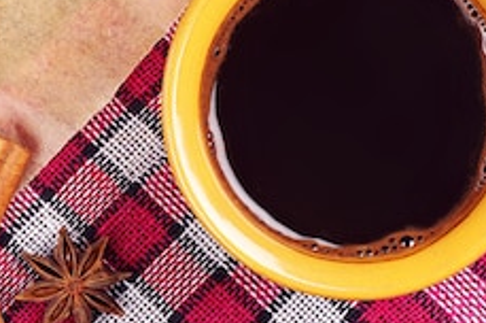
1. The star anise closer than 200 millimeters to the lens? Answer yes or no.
No.
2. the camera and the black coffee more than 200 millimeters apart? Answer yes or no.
Yes.
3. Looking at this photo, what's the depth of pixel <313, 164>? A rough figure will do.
I'd estimate 472 millimeters.
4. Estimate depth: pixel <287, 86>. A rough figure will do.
Roughly 471 millimeters from the viewpoint.
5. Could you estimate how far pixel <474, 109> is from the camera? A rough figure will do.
I'd say 462 millimeters.
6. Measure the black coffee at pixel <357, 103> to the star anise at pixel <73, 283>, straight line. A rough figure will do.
Looks like 88 millimeters.
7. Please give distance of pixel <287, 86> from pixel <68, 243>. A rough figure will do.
76 millimeters or so.
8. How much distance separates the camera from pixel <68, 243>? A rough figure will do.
Roughly 509 millimeters from the viewpoint.
